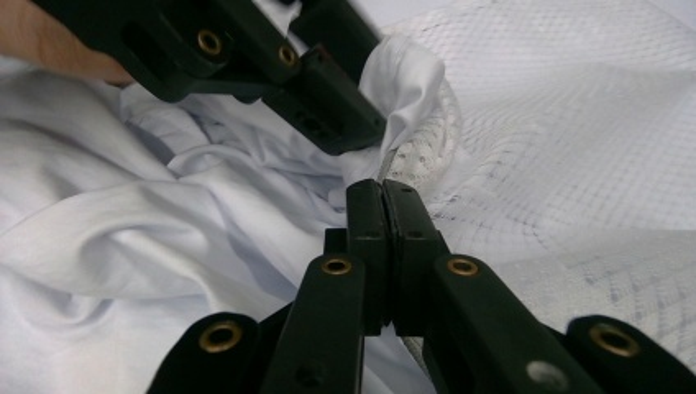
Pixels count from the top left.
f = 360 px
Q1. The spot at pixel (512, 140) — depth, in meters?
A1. 0.214 meters

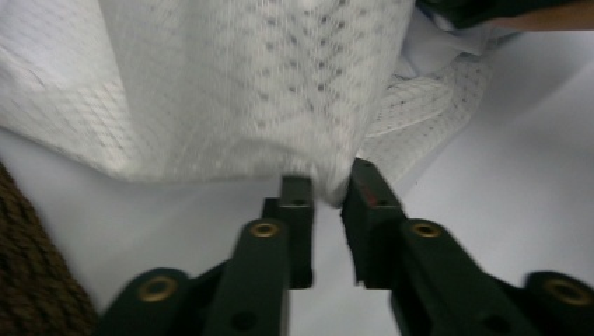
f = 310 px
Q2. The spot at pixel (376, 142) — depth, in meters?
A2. 0.167 meters

